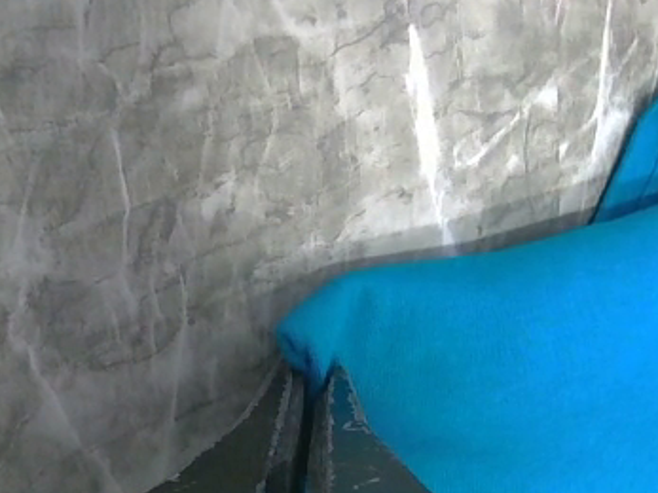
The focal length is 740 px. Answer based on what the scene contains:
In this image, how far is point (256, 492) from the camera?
3.21 inches

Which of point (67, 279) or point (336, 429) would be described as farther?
point (67, 279)

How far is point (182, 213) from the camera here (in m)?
0.135

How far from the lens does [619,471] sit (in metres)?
0.184

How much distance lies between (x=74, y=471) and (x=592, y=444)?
121mm

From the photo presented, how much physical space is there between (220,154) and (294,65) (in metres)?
0.023

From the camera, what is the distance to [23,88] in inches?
4.62

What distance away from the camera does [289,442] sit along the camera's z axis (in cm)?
10.2

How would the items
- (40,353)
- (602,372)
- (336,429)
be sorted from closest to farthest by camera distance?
(336,429) < (40,353) < (602,372)

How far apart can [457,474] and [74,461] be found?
80mm

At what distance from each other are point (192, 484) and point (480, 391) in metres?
0.091

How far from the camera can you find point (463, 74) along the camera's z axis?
0.545 ft

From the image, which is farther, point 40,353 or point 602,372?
point 602,372

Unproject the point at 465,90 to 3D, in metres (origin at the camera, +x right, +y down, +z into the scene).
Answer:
(0.031, -0.035, 0.167)

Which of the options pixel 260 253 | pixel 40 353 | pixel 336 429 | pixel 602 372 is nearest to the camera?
pixel 336 429

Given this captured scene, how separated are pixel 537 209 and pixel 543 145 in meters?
0.016

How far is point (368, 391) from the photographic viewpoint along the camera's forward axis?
15.3cm

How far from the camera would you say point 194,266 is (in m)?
0.138

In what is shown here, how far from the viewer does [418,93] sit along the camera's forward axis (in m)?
0.160

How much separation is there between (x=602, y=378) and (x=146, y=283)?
0.111 metres

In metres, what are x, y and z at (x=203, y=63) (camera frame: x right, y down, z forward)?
(-0.022, -0.032, 0.133)

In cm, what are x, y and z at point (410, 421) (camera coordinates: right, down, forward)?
(1.7, 3.8, 15.6)
